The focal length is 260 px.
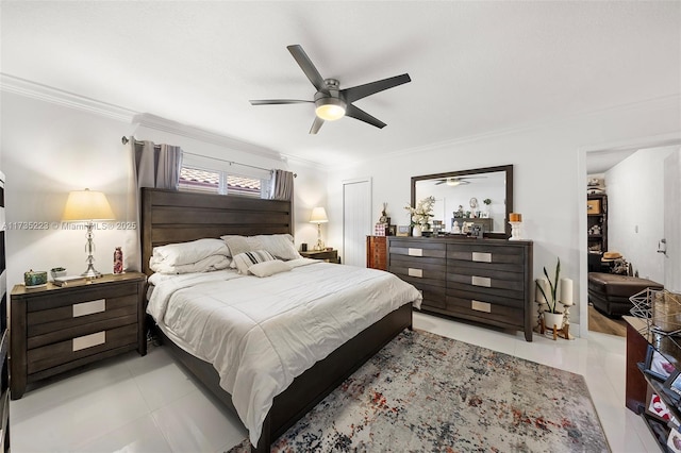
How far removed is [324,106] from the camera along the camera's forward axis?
2.04m

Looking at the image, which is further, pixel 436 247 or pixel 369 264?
pixel 369 264

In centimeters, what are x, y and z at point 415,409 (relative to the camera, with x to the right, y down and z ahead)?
(52, 126, 176)

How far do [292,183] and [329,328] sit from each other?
303 cm

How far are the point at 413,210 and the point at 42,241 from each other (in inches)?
163

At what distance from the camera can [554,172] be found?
3035 millimetres

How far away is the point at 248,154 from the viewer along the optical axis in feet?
13.1

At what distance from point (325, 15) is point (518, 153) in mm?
2972

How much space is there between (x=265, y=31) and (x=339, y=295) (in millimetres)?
1919

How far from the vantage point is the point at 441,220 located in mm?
3854

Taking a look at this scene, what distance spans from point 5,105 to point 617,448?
5.10 metres

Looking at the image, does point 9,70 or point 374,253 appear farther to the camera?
point 374,253

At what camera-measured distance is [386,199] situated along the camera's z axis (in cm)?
450

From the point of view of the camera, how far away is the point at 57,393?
1918 mm

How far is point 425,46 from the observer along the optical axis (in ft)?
5.78

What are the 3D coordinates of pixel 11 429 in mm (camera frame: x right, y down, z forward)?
(-2050, 1262, 1589)

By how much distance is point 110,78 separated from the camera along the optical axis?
2164 mm

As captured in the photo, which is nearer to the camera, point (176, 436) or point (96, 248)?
point (176, 436)

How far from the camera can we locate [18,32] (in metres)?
1.65

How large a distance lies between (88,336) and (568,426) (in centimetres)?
363

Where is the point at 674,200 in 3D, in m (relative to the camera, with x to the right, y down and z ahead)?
(3.52, -0.28, 2.70)

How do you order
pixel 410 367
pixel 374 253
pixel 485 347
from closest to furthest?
pixel 410 367 → pixel 485 347 → pixel 374 253

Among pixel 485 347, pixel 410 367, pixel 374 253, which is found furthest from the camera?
pixel 374 253
